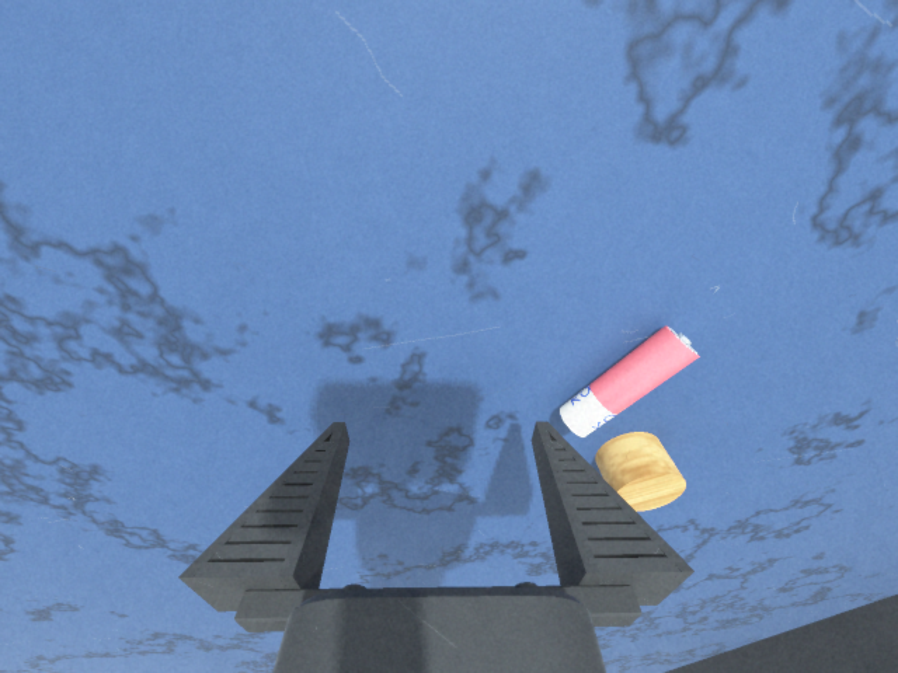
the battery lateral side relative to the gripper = right
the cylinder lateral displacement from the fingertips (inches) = right 3
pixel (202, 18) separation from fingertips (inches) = 5
